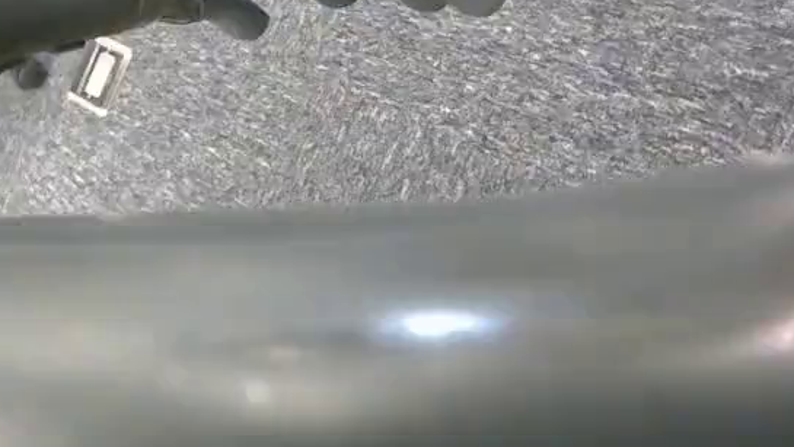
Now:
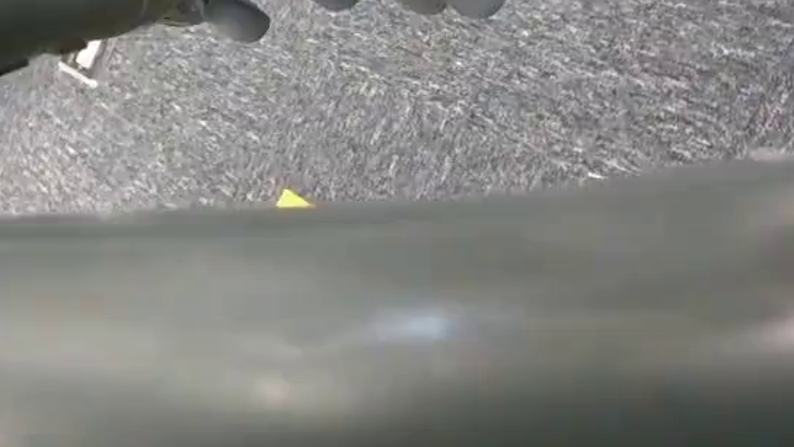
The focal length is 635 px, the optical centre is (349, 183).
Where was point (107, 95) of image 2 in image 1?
[116, 123]
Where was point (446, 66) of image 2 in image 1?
[457, 90]
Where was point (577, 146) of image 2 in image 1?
[591, 167]
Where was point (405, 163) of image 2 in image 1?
[417, 187]
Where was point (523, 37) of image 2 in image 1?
[534, 60]
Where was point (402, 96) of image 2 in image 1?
[413, 121]
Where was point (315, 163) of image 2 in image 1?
[325, 189]
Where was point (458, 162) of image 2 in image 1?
[470, 185]
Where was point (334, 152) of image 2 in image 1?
[344, 177]
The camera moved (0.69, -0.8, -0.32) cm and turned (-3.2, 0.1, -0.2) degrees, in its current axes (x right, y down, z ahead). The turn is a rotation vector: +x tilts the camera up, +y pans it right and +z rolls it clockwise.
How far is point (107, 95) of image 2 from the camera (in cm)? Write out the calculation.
In image 1: (116, 123)
Lens distortion: small
With the camera's turn undone = (116, 123) rotated by (3.2, -0.1, 0.2) degrees = (113, 86)
Shift in y = 86 - 95 = -9 px, too small to triangulate
Depth by eye ~ 63.7 cm
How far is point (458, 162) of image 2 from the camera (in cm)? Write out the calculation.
In image 1: (470, 185)
Lens distortion: small
With the camera's turn undone = (470, 185) rotated by (3.2, -0.1, 0.2) degrees = (469, 150)
Shift in y = 150 - 162 = -12 px
Pixels from centre = 150 - 183 = -33 px
Depth = (focal length * move down - pixels from centre * move ahead) / shift = (635 * (-0.8) - (-33) * (-0.32)) / (-12) = (-508 - 10.56) / (-12) = -518.56 / (-12) = 43.2 cm
